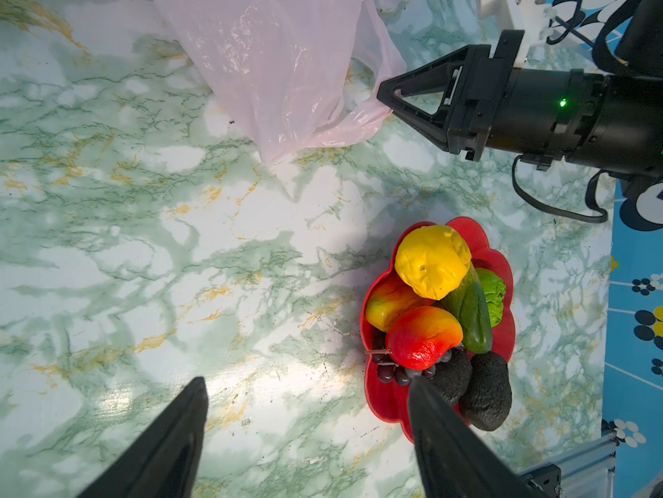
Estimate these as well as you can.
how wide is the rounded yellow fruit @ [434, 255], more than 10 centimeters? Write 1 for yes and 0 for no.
0
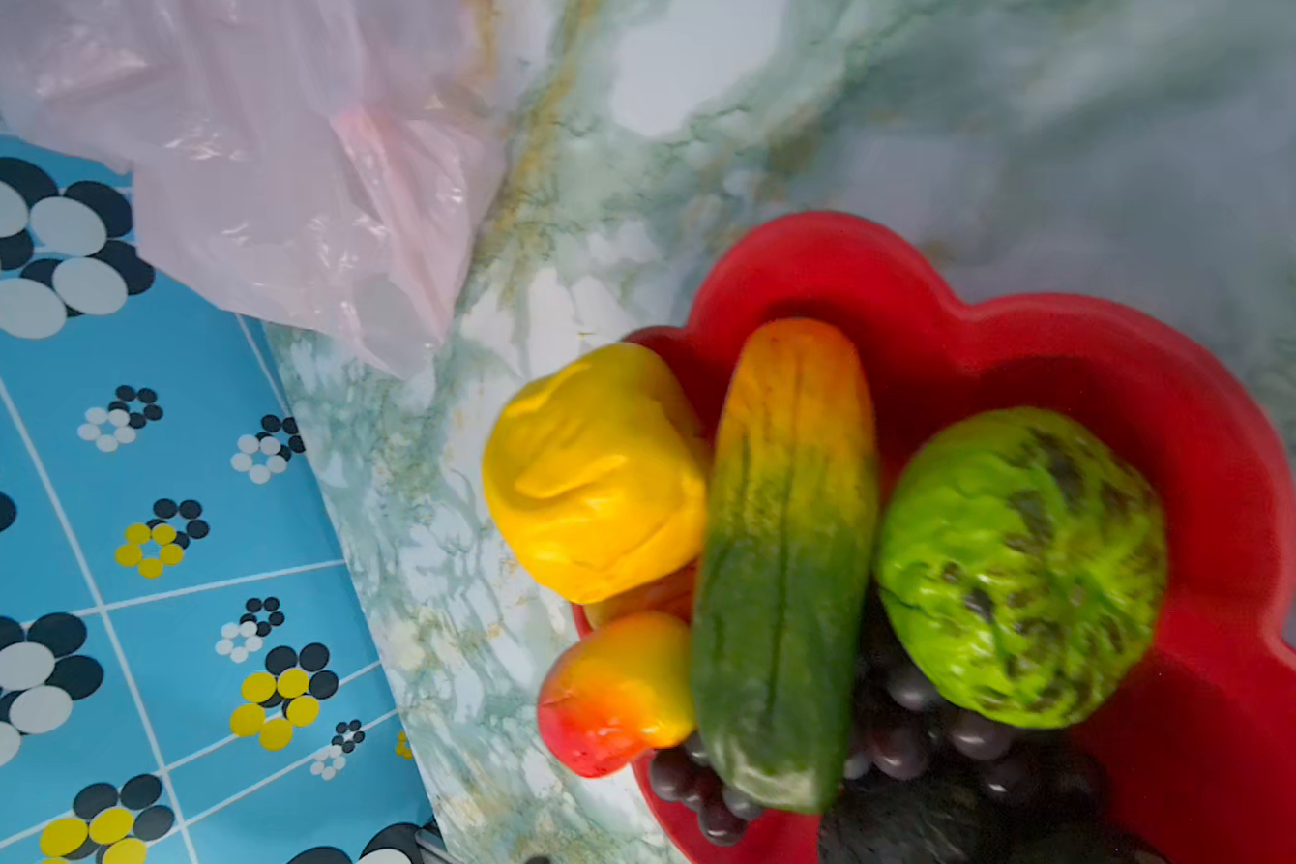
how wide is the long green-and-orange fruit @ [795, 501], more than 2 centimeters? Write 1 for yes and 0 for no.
1
